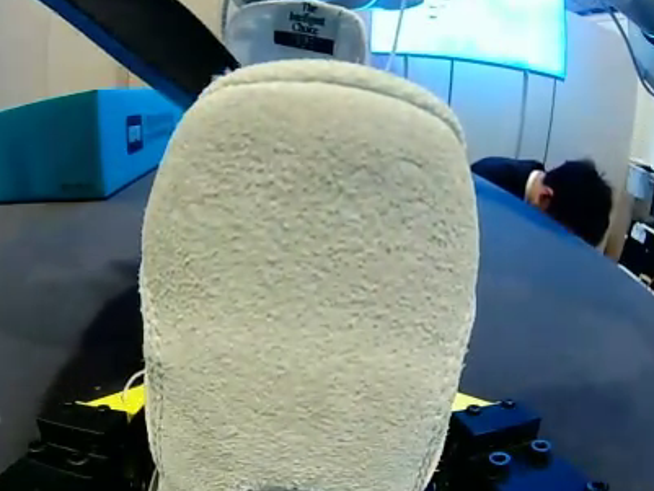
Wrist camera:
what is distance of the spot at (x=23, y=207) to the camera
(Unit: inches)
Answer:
Around 12.9 inches
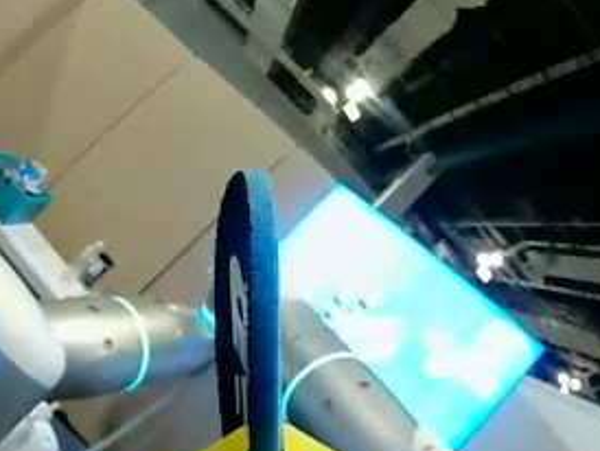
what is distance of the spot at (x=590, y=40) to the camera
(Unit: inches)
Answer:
Around 153.9 inches
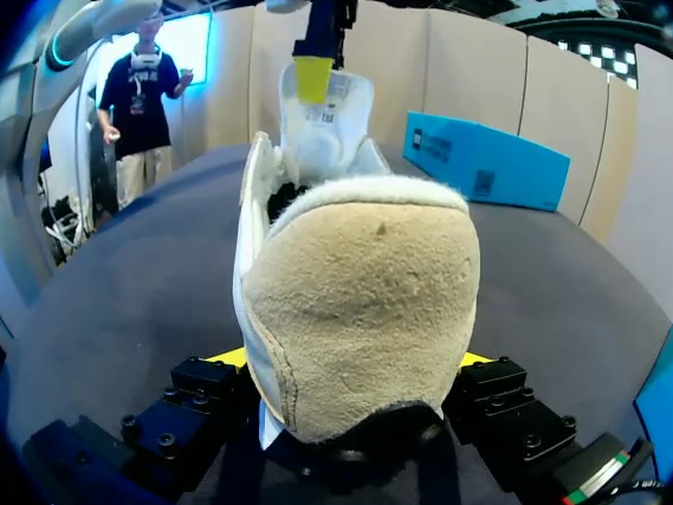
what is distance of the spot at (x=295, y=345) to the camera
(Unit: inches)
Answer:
Around 2.3 inches
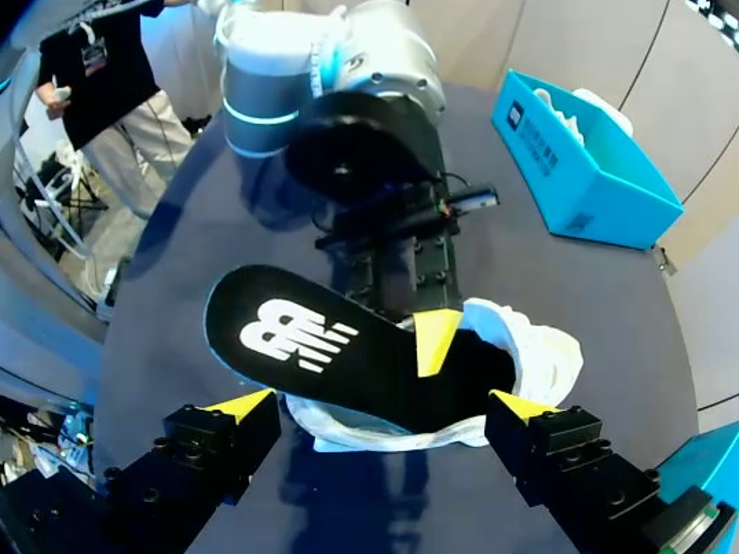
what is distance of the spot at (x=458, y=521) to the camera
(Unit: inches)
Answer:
Around 7.7 inches
